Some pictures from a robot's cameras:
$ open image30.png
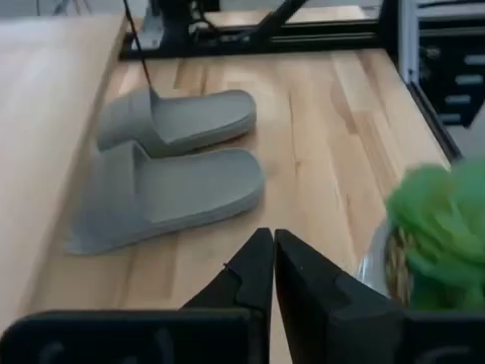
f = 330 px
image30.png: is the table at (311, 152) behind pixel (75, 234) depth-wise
Yes
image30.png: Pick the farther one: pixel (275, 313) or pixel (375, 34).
pixel (375, 34)
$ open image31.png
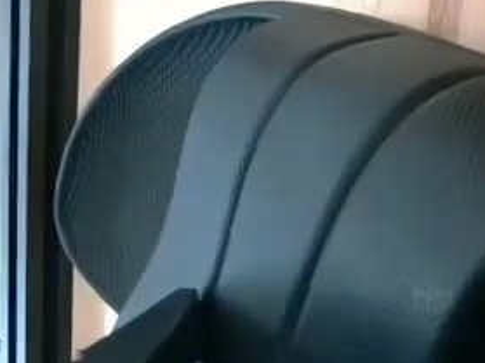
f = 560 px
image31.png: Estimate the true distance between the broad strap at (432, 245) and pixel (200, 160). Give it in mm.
53
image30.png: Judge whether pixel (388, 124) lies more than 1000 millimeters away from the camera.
No
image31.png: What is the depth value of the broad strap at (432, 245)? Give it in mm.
77
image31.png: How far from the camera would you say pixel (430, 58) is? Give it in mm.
100
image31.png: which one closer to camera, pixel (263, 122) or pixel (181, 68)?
pixel (263, 122)
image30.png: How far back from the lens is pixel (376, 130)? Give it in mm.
447
